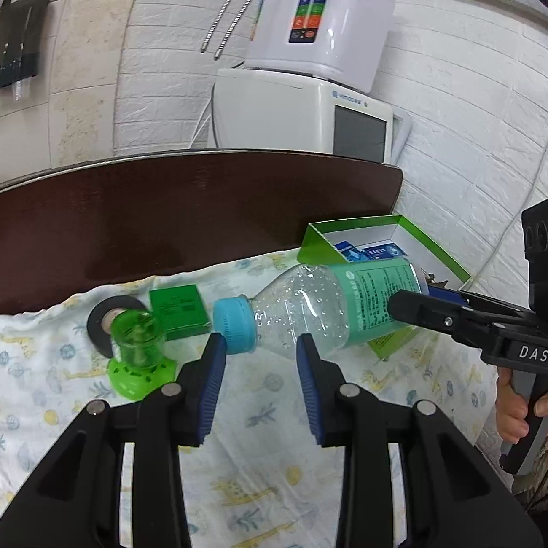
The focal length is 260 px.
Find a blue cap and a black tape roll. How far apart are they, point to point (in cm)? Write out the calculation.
Blue cap: at (235, 323), depth ≈ 12.0 cm
Black tape roll: at (100, 316), depth ≈ 23.6 cm
Difference in the image plane ≈ 16.6 cm
Depth difference = 23.6 − 12.0 = 11.6 cm
Straight-line distance = √(difference in the image plane² + depth difference²) = √(16.6² + 11.6²) = 20.3 cm
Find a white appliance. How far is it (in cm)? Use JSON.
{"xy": [299, 114], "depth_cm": 35.1}
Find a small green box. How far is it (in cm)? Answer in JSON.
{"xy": [178, 312], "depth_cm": 26.4}
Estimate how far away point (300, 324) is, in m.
0.125
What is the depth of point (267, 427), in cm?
21.0
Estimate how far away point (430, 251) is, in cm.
45.0
